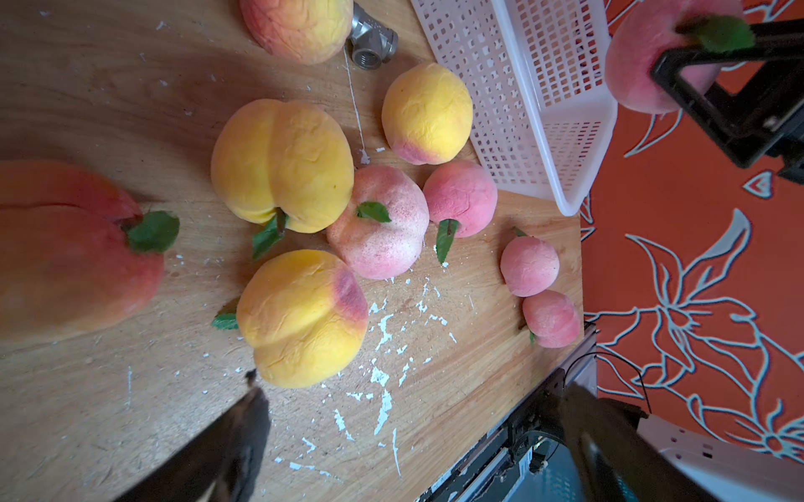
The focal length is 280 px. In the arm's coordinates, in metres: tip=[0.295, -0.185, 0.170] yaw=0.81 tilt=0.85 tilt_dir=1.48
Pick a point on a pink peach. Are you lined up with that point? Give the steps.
Pink peach: at (378, 248)
Spot straight below the gripper: (311, 343)
Error right in the image ≈ 0.049 m
Error up in the image ≈ 0.049 m
Image right, in the arm's axes = (cos(yaw), sin(yaw)) = (cos(0.81), sin(0.81)) = (0.689, 0.724)
Image up, in the arm's axes = (-sin(yaw), cos(yaw)) = (-0.724, 0.689)
Move = error right × image right + error up × image up = 0.049 × (0.689, 0.724) + 0.049 × (-0.724, 0.689) = (-0.002, 0.069) m
Goal = tip + move = (0.295, -0.185) + (-0.002, 0.069) = (0.293, -0.116) m
Length of the move = √((-0.002)² + 0.069²) = 0.069 m
Lined up (within 0.02 m)? 0.069 ≥ 0.02, so no
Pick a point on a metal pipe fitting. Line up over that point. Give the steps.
Metal pipe fitting: at (372, 39)
Spot straight below the gripper: (311, 343)
Error right in the image ≈ 0.072 m
Error up in the image ≈ 0.213 m
Image right, in the arm's axes = (cos(yaw), sin(yaw)) = (cos(0.81), sin(0.81)) = (0.689, 0.724)
Image up, in the arm's axes = (-sin(yaw), cos(yaw)) = (-0.724, 0.689)
Move = error right × image right + error up × image up = 0.072 × (0.689, 0.724) + 0.213 × (-0.724, 0.689) = (-0.105, 0.199) m
Goal = tip + move = (0.295, -0.185) + (-0.105, 0.199) = (0.190, 0.014) m
Length of the move = √((-0.105)² + 0.199²) = 0.225 m
Lined up already (within 0.02 m)? 0.225 ≥ 0.02, so no
